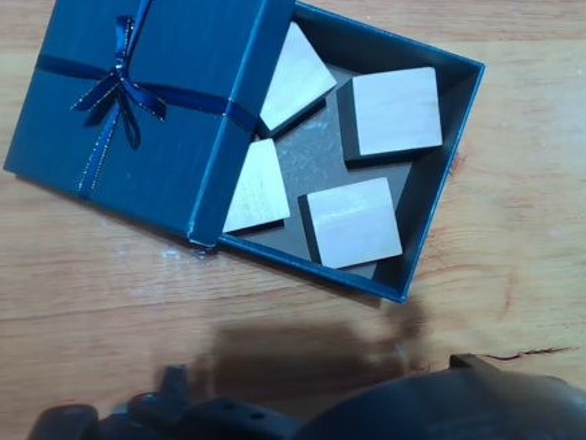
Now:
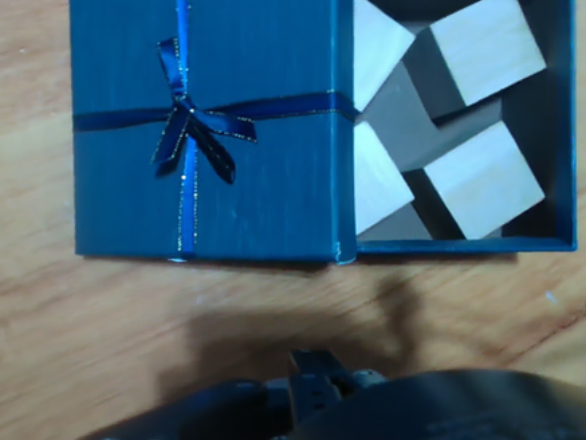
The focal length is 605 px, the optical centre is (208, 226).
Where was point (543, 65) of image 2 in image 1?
[440, 142]
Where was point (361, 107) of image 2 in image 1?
[272, 127]
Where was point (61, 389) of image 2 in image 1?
out of view
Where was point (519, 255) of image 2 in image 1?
[383, 303]
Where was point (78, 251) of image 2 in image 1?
[5, 167]
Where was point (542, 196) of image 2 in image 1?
[400, 252]
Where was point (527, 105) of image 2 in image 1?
[422, 174]
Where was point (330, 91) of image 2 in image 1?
[229, 99]
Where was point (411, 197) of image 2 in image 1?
[287, 215]
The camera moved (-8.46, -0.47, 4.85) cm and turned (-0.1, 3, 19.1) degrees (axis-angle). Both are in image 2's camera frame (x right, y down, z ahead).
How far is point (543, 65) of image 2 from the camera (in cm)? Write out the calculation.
Same point in image 1: (440, 142)
Lens distortion: small
With the camera's turn undone = (440, 142) rotated by (0.1, -3, -19.1) degrees = (366, 77)
Shift in x = 366 − 543 = -177 px
Pixels from centre = 366 − 208 = 158 px
Depth = (focal length × move right − pixels from centre × move ahead) / shift = (605 × (-8.46) − 158 × 4.85) / (-177) = (-5118.3 − 766.3) / (-177) = -5884.6 / (-177) = 33.2 cm
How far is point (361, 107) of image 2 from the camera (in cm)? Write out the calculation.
Same point in image 1: (272, 127)
Lens distortion: small
With the camera's turn undone = (272, 127) rotated by (0.1, -3, -19.1) degrees = (205, 116)
Shift in x = 205 − 361 = -156 px
Pixels from centre = 205 − 208 = -3 px
Depth = (focal length × move right − pixels from centre × move ahead) / shift = (605 × (-8.46) − (-3) × 4.85) / (-156) = (-5118.3 − (-14.55)) / (-156) = -5103.75 / (-156) = 32.7 cm
